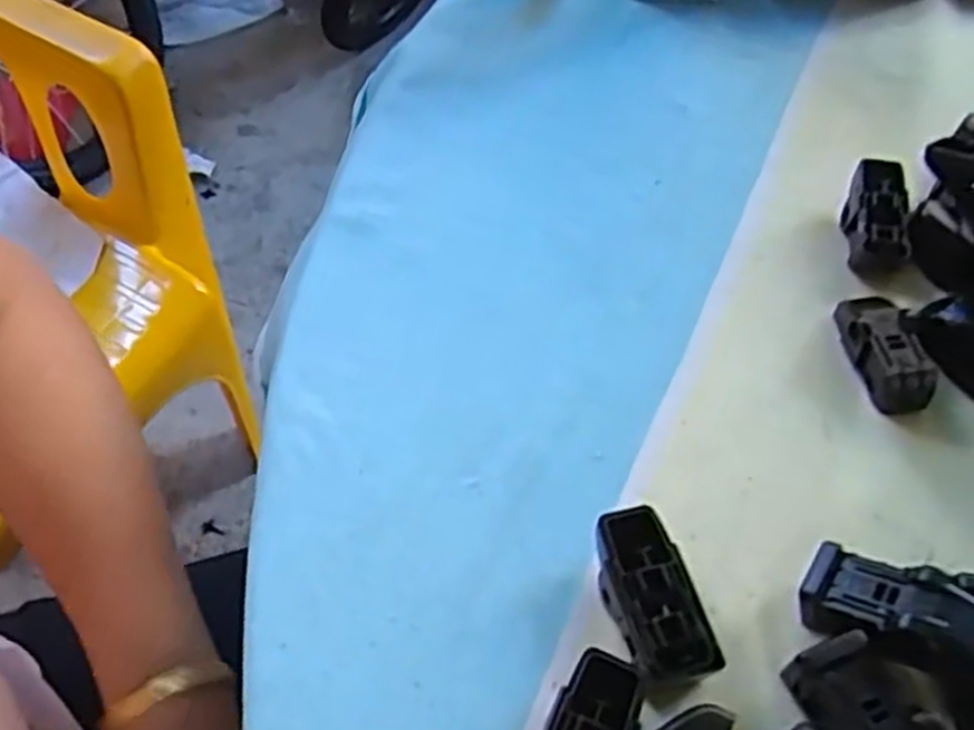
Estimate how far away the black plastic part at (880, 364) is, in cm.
30.2
